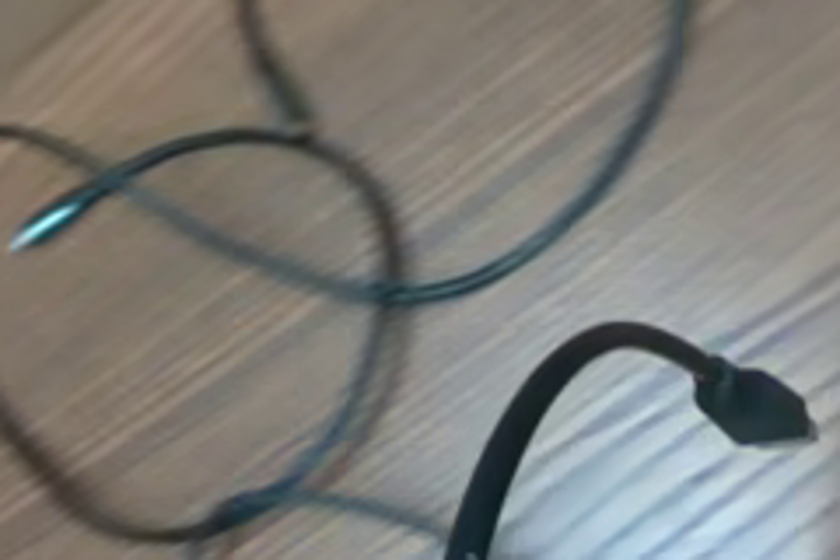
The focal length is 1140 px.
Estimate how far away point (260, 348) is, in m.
0.39
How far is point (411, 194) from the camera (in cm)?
38.5
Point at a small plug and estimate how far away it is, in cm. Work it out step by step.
Pixel: (750, 404)
Opposite edges: (715, 367), (792, 444)
Apparent size = √((792 - 715)² + (444 - 367)²) = 109 px
Actual size ≈ 3.1 cm
Depth = focal length · actual size / apparent size = 1140 · 3.1 / 109 = 32.4 cm
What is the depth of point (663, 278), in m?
0.35
